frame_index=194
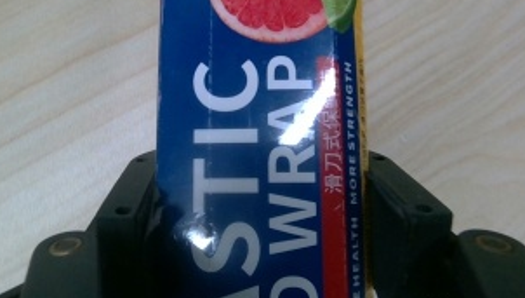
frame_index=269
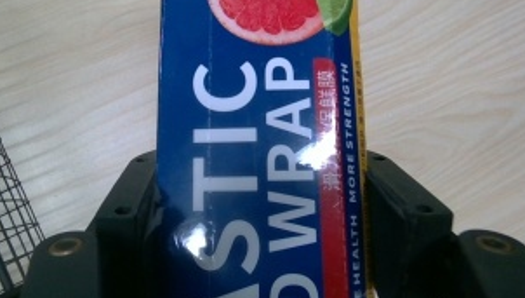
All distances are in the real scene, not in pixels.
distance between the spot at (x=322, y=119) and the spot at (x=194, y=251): 0.04 m
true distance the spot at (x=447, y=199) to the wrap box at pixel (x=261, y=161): 0.27 m
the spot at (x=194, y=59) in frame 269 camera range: 0.09 m
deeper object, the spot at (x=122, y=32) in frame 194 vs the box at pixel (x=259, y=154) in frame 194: the spot at (x=122, y=32) in frame 194
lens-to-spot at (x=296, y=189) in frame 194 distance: 0.08 m
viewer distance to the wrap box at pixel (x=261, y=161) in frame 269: 0.08 m
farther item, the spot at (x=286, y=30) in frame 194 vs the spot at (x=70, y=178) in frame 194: the spot at (x=70, y=178) in frame 194
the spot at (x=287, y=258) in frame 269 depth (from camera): 0.08 m
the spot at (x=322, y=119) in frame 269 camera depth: 0.09 m
